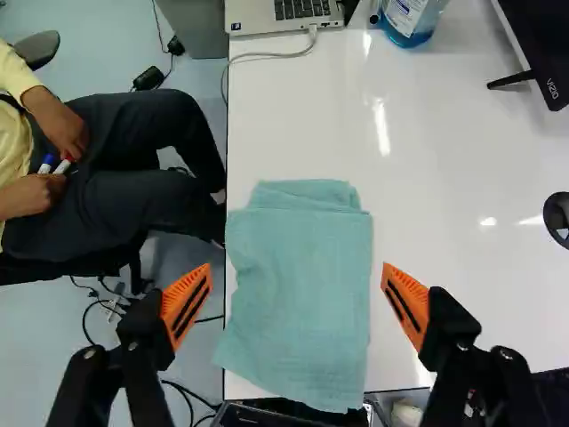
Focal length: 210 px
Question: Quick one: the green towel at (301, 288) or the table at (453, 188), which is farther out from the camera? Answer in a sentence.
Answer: Checking the table at (453, 188) against the green towel at (301, 288), the farther from the camera turns out to be the table.

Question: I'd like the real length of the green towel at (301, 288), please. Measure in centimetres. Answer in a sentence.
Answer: Lengthwise, the green towel at (301, 288) comes in at around 27.4 cm.

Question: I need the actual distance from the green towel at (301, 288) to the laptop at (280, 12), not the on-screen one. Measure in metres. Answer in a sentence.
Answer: A straight line from the green towel at (301, 288) to the laptop at (280, 12) would be 0.497 m long.

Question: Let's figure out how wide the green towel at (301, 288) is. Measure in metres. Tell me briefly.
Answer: The green towel at (301, 288) has a width of 0.168 m.

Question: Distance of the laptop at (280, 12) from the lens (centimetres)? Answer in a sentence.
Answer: The camera sees the laptop at (280, 12) at a depth of 39.4 cm.

